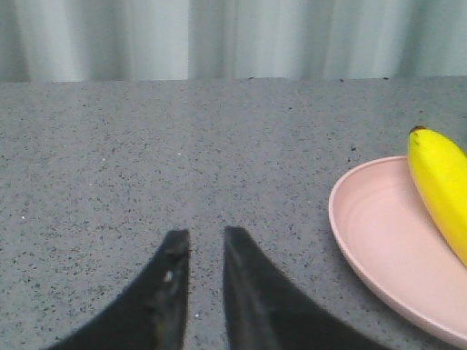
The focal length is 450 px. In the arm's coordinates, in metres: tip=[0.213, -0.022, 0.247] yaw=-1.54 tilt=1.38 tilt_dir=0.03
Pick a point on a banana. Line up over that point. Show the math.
Banana: at (457, 198)
Where the gripper would land: below the image
Offset right in the image ~ 0.180 m
Offset up in the image ~ 0.164 m
Image right, in the arm's axes = (cos(yaw), sin(yaw)) = (cos(-1.54), sin(-1.54)) = (0.031, -1.000)
Image up, in the arm's axes = (-sin(yaw), cos(yaw)) = (1.000, 0.031)
Move = offset right * image right + offset up * image up = 0.180 * (0.031, -1.000) + 0.164 * (1.000, 0.031) = (0.170, -0.175) m
New position = tip + move = (0.213, -0.022) + (0.170, -0.175) = (0.383, -0.197) m
Length of the move = sqrt(0.170**2 + (-0.175)**2) = 0.244 m
Lined up before moving (within 0.02 m)? 0.244 >= 0.02, so no
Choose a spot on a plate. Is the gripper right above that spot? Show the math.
Plate: at (381, 237)
Where the gripper would land: below the image
Offset right in the image ~ 0.140 m
Offset up in the image ~ 0.167 m
Image right, in the arm's axes = (cos(yaw), sin(yaw)) = (cos(-1.54), sin(-1.54)) = (0.031, -1.000)
Image up, in the arm's axes = (-sin(yaw), cos(yaw)) = (1.000, 0.031)
Move = offset right * image right + offset up * image up = 0.140 * (0.031, -1.000) + 0.167 * (1.000, 0.031) = (0.171, -0.135) m
New position = tip + move = (0.213, -0.022) + (0.171, -0.135) = (0.384, -0.157) m
Length of the move = sqrt(0.171**2 + (-0.135)**2) = 0.218 m
Lined up (within 0.02 m)? 0.218 >= 0.02, so no
